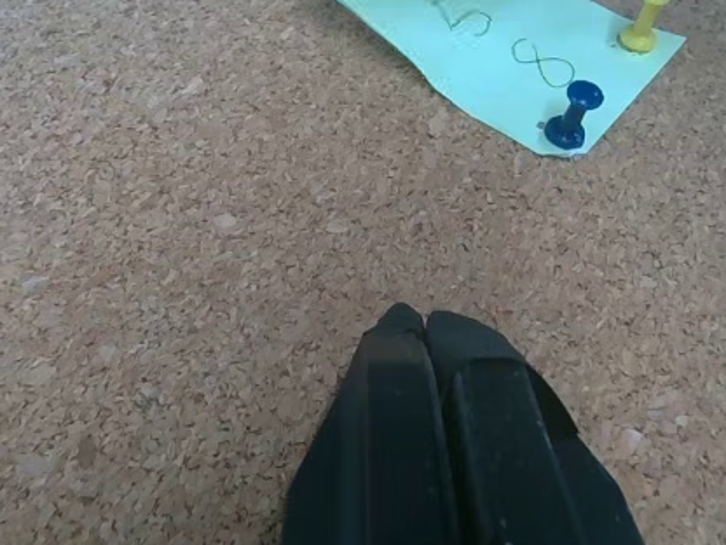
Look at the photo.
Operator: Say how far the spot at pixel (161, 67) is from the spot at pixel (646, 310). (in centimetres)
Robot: Roughly 10.4cm.
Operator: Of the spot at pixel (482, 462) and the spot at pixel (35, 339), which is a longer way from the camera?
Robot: The spot at pixel (35, 339).
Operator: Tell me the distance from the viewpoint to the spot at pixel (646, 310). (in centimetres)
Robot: Roughly 11.2cm.
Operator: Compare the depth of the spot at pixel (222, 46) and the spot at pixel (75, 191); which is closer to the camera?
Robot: The spot at pixel (75, 191).
